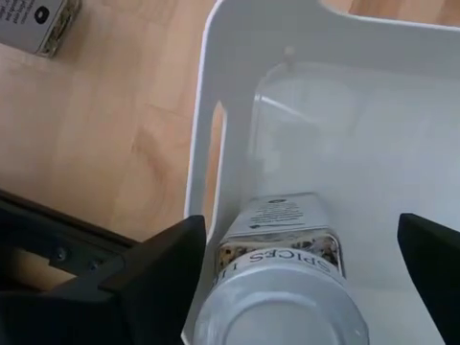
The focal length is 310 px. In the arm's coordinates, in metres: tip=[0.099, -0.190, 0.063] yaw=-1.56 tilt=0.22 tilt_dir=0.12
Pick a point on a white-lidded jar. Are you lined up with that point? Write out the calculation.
White-lidded jar: at (281, 278)
Where the gripper would land: (297, 229)
Gap right in the image ~ -0.006 m
Gap up in the image ~ -0.002 m
Image right, in the arm's axes = (cos(yaw), sin(yaw)) = (cos(-1.56), sin(-1.56)) = (0.011, -1.000)
Image up, in the arm's axes = (-sin(yaw), cos(yaw)) = (1.000, 0.011)
Move = gap right * image right + gap up * image up = -0.006 * (0.011, -1.000) + (-0.002) * (1.000, 0.011) = (-0.002, 0.006) m
Goal = tip + move = (0.099, -0.190) + (-0.002, 0.006) = (0.097, -0.184) m
Length of the move = sqrt((-0.002)**2 + 0.006**2) = 0.006 m
Lined up (within 0.02 m)? 0.006 < 0.02, so yes
